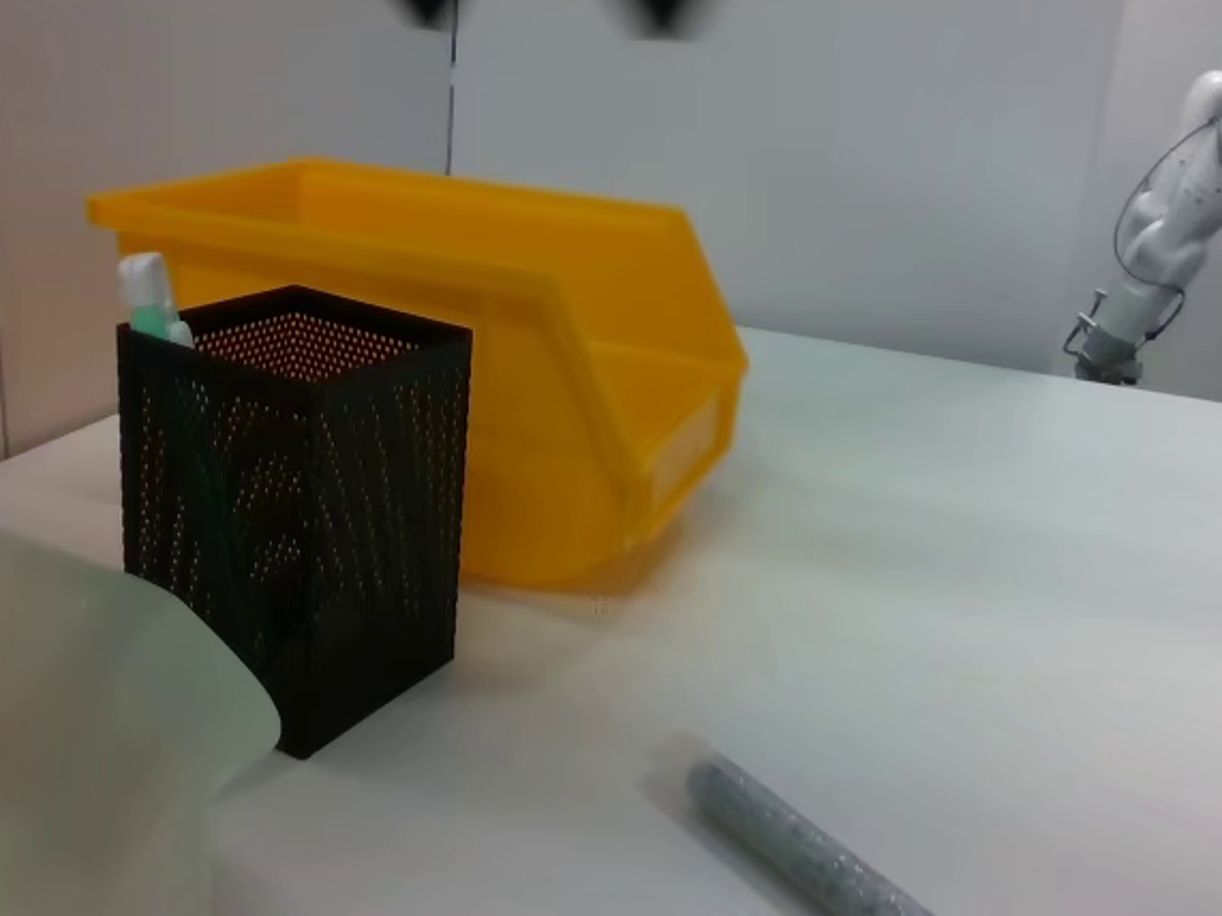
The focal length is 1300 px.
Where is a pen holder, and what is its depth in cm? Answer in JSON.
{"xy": [296, 444], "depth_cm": 32.8}
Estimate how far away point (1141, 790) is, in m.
0.369
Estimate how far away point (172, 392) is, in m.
0.346
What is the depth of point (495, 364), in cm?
42.7
